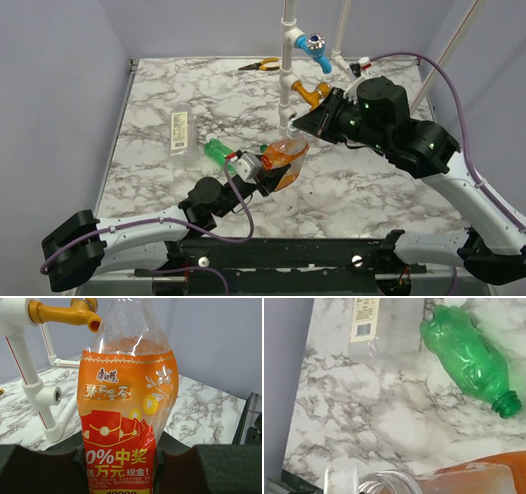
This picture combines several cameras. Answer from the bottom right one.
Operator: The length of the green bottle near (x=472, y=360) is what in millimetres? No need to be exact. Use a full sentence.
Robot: Measured end to end, the green bottle near (x=472, y=360) is approximately 155 mm.
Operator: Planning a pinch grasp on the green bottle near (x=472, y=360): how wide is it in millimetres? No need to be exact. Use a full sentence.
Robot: The green bottle near (x=472, y=360) measures 59 mm across.
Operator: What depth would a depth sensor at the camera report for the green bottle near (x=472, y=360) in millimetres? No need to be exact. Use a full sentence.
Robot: Seen from the camera, the green bottle near (x=472, y=360) lies at a depth of 478 mm.
